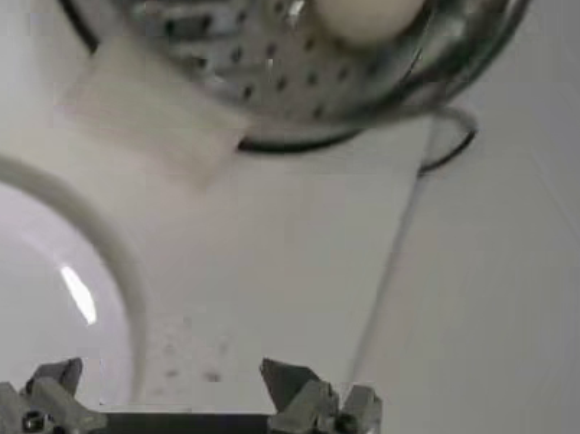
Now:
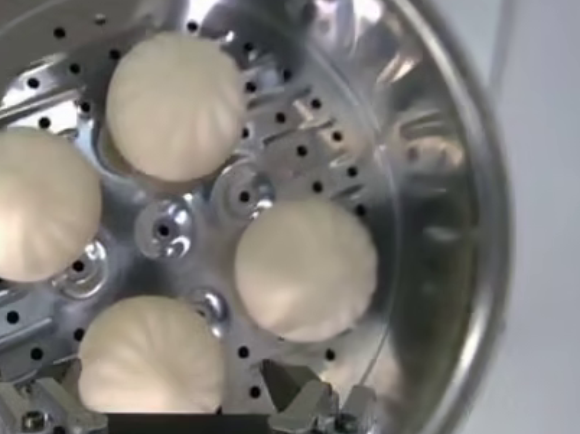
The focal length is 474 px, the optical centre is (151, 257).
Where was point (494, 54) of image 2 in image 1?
out of view
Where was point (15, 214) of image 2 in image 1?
out of view
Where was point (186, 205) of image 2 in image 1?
out of view
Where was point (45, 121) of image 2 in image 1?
out of view
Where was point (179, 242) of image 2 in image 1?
out of view
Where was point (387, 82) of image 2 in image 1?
out of view
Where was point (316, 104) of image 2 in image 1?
out of view
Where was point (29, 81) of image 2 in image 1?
out of view
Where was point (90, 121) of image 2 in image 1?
out of view
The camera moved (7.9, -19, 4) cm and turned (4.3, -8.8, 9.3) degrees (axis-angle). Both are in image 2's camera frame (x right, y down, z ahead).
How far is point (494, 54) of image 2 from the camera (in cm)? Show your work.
Same point in image 1: out of view, so can't triangulate
Depth by eye: about 46.3 cm
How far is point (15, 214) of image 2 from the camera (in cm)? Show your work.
Same point in image 1: out of view, so can't triangulate
Depth by eye: about 20.6 cm
